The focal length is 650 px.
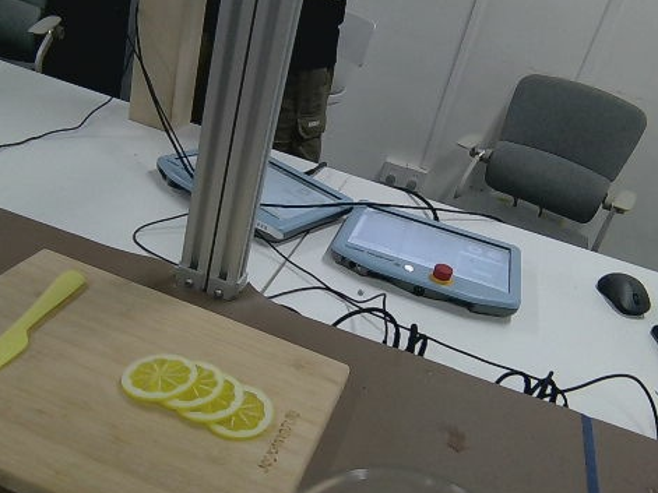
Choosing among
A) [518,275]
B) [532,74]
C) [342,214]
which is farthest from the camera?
[532,74]

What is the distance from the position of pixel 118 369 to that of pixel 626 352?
2.488 feet

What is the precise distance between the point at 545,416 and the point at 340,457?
0.743ft

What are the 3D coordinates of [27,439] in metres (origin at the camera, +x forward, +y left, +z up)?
(0.443, 0.209, -0.133)

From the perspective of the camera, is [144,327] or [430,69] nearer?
[144,327]

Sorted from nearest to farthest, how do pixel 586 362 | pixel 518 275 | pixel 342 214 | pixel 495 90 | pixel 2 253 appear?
1. pixel 2 253
2. pixel 586 362
3. pixel 518 275
4. pixel 342 214
5. pixel 495 90

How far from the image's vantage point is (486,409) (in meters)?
0.610

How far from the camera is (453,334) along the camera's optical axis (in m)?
0.897

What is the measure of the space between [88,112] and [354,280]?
70.6 centimetres

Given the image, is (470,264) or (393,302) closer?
(393,302)

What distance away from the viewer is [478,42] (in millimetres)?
2323

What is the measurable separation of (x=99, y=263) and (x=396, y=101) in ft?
6.465

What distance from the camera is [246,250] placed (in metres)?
0.644

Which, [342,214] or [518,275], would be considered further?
[342,214]

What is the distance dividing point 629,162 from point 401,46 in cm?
93.1

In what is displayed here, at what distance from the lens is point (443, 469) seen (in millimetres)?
529

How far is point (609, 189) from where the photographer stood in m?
2.231

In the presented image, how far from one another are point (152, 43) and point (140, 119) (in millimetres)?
154

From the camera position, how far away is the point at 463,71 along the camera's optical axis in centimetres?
237.5

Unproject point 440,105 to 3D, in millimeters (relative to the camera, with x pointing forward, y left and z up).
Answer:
(2447, -421, 531)

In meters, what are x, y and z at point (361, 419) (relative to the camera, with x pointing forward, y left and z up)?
(0.558, -0.028, -0.151)

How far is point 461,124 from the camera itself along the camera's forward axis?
2.460m

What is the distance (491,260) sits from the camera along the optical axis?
1.061 m
